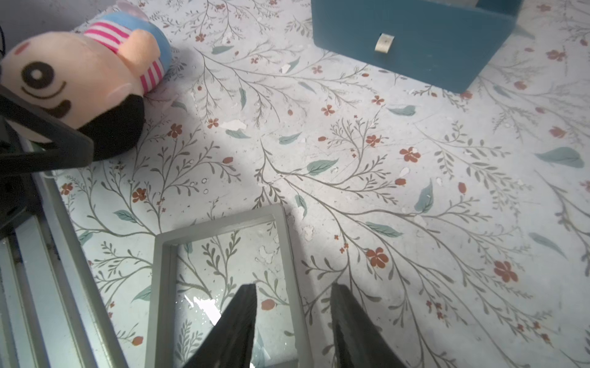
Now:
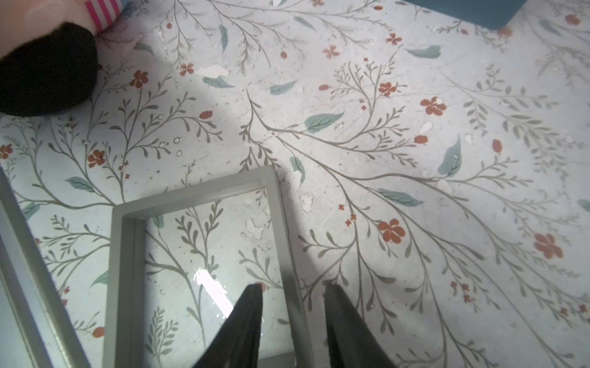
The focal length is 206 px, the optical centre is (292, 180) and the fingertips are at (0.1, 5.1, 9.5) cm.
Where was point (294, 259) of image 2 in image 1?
[298, 281]
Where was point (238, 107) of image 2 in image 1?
[253, 154]
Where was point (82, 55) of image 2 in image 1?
[135, 115]
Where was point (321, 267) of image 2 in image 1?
[320, 287]
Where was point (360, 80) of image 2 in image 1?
[351, 133]
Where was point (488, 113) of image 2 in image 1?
[454, 160]
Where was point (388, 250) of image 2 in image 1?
[375, 273]
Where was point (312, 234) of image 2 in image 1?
[312, 260]
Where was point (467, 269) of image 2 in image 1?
[439, 290]
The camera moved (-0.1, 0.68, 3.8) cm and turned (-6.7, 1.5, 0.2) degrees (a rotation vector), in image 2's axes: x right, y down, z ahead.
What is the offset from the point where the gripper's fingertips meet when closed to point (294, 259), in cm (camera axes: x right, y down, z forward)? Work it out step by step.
Match in image 1: (298, 281)
Lens distortion: small
Without the rotation = (298, 281) rotated by (6.7, -1.5, -0.2) degrees = (293, 253)
Parallax in y = 253 − 259 = -6 px, too small to triangulate
Depth by eye ≈ 13.5 cm
Right of the camera ≈ 0.1 cm
Down from the camera ≈ 4.9 cm
From the fingertips = (right, down, depth) − fingertips = (0.1, 4.9, 13.5) − (0.1, 5.1, 9.5) = (0.0, -0.2, 4.0) cm
Would closing now pinch that exact spot? no
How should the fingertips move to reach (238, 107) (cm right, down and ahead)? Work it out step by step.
Match in image 1: (253, 154)
Lens distortion: small, but non-square pixels can throw off triangulation
Depth by eye ≈ 17.5 cm
Right of the camera ≈ -4.6 cm
Down from the camera ≈ -5.8 cm
From the fingertips = (right, down, depth) − fingertips = (-4.6, -5.8, 17.5) − (0.1, 5.1, 9.5) = (-4.7, -10.9, 8.0) cm
Would closing now pinch that exact spot? no
